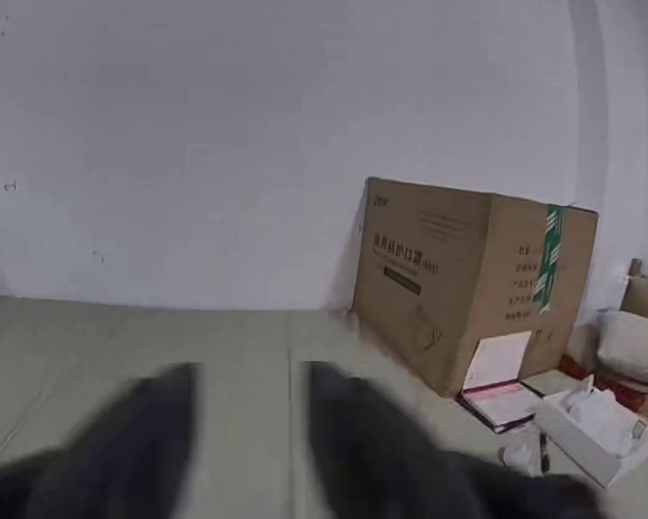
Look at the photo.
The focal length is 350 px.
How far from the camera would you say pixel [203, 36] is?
93.0 cm
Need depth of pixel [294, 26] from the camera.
101.7 cm
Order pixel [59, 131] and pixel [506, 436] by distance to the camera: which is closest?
pixel [506, 436]
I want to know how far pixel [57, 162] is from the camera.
86.6 cm
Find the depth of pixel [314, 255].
125.9 cm
